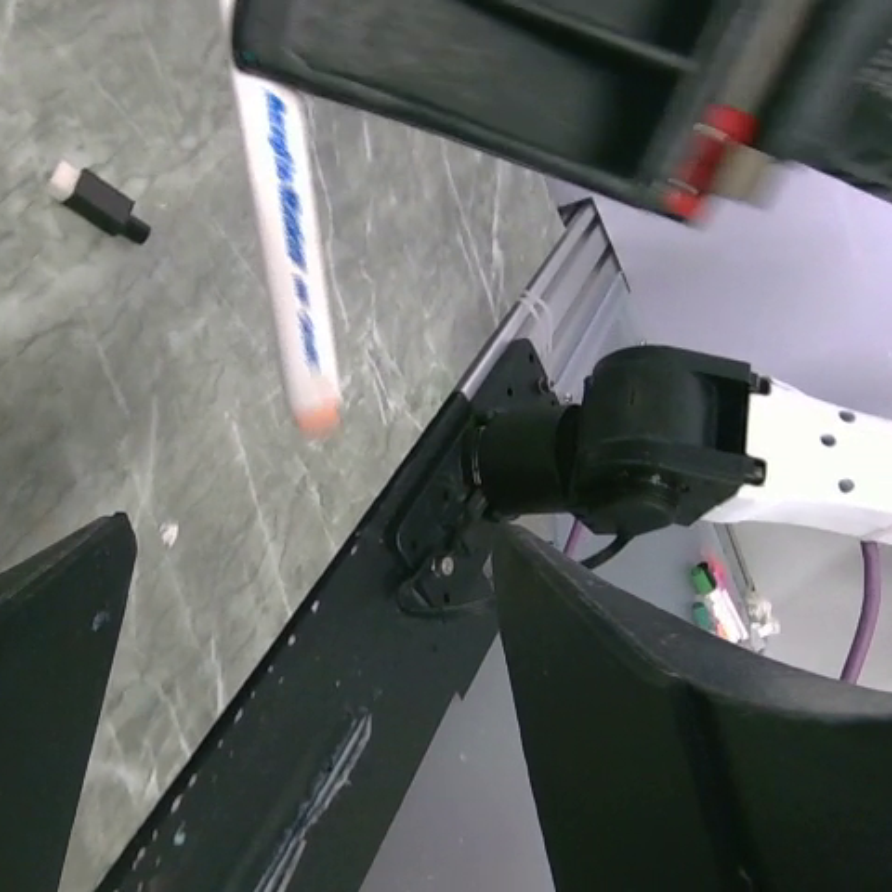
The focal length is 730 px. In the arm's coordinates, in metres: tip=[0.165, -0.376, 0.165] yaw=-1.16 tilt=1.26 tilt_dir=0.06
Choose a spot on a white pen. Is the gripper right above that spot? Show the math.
White pen: pixel (266, 106)
Going straight down, the gripper lands at: (14, 563)
Offset right in the image: about -0.031 m (measured parallel to the ground, though from here the point appears right of the landing spot)
Offset up in the image: about 0.075 m
Image right, in the arm's axes = (cos(yaw), sin(yaw)) = (cos(-1.16), sin(-1.16)) = (0.399, -0.917)
Image up, in the arm's axes = (-sin(yaw), cos(yaw)) = (0.917, 0.399)
Move = offset right * image right + offset up * image up = -0.031 * (0.399, -0.917) + 0.075 * (0.917, 0.399) = (0.056, 0.058) m
New position = tip + move = (0.165, -0.376) + (0.056, 0.058) = (0.221, -0.318) m
Distance to move = sqrt(0.056^2 + 0.058^2) = 0.081 m
Lined up (within 0.02 m)? 0.081 >= 0.02, so no
